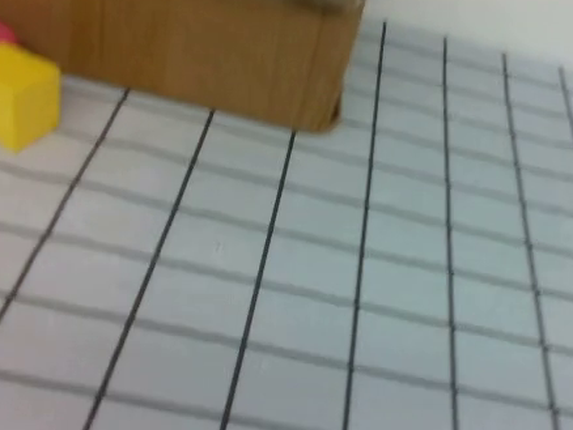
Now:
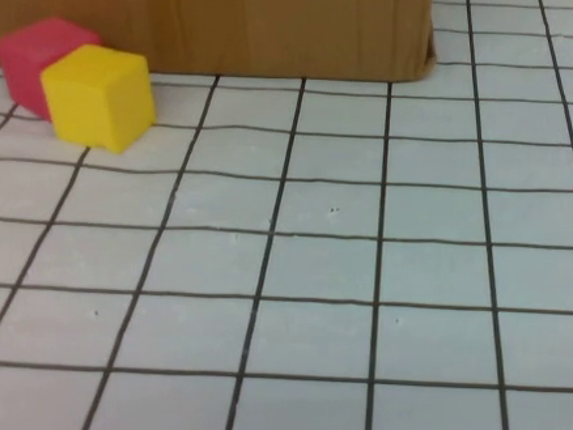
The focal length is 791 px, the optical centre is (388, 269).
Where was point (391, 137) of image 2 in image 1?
[285, 185]
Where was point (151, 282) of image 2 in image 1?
[26, 289]
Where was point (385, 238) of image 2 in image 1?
[261, 282]
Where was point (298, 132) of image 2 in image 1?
[198, 162]
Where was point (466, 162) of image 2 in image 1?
[349, 222]
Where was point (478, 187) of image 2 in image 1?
[356, 248]
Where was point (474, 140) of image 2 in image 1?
[360, 202]
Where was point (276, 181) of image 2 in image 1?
[168, 207]
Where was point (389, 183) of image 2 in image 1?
[275, 229]
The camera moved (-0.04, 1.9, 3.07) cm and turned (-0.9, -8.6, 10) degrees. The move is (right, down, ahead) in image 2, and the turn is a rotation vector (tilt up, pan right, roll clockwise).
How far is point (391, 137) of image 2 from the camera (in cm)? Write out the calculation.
Same point in image 1: (285, 185)
Lens distortion: small
With the camera's turn undone = (285, 185) rotated by (0.9, 8.6, -10) degrees = (390, 182)
Parallax in y = 182 - 137 = 45 px
Pixels from centre = 182 - 269 = -87 px
Depth = (focal length · move down - pixels from centre · move ahead) / parallax = (791 · 1.9 - (-87) · 3.07) / 45 = (1502.9 - (-267.09)) / 45 = 1769.99 / 45 = 39.3 cm
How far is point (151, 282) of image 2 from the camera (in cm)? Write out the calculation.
Same point in image 1: (26, 289)
Lens distortion: small
With the camera's turn undone = (26, 289) rotated by (0.9, 8.6, -10) degrees = (168, 325)
Parallax in y = 325 - 282 = 43 px
Pixels from centre = 325 - 269 = 56 px
Depth = (focal length · move down - pixels from centre · move ahead) / parallax = (791 · 1.9 - 56 · 3.07) / 43 = (1502.9 - 171.92) / 43 = 1330.98 / 43 = 31.0 cm
